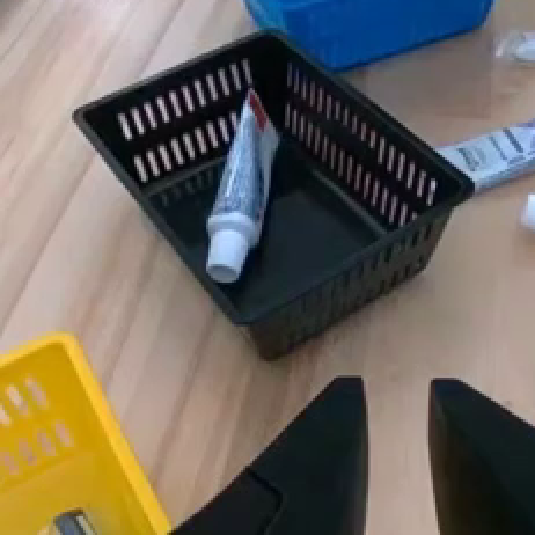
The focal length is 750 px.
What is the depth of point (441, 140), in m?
0.398
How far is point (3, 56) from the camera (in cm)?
47.4
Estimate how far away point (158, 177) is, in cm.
38.0
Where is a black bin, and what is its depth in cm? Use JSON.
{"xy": [281, 191], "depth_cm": 37.6}
